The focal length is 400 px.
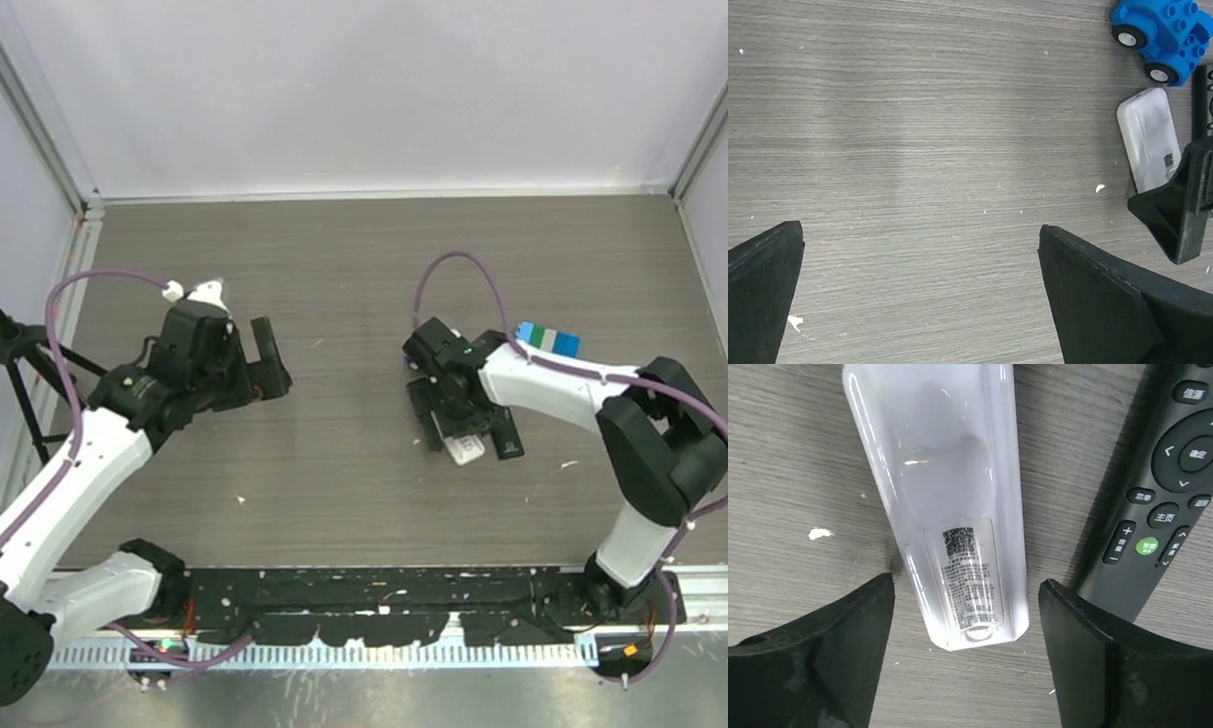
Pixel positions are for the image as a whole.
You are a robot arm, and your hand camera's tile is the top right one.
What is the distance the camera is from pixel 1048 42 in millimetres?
332

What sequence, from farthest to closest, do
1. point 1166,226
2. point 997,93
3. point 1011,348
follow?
point 1011,348 → point 1166,226 → point 997,93

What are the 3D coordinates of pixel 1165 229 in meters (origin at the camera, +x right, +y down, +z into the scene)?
(0.157, 0.039, 0.344)

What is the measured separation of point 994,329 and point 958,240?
0.304 feet

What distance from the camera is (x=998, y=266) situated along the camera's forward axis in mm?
348

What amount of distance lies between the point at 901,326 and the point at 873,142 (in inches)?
5.82

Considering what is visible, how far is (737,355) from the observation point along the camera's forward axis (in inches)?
3.64

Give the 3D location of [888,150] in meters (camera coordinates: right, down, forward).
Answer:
(-0.060, -0.023, 0.290)

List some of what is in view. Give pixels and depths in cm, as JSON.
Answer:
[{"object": "blue toy car", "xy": [1164, 23], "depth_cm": 33.0}]

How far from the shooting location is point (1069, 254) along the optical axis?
0.121 meters

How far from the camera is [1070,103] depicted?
0.351 metres

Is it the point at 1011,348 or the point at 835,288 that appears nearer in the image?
the point at 835,288

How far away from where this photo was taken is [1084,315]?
0.110 metres

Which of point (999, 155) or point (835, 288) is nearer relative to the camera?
point (835, 288)

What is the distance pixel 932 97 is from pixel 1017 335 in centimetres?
22.4

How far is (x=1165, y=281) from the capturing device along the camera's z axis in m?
0.095

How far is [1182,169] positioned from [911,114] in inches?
7.69

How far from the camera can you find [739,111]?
24.4 centimetres
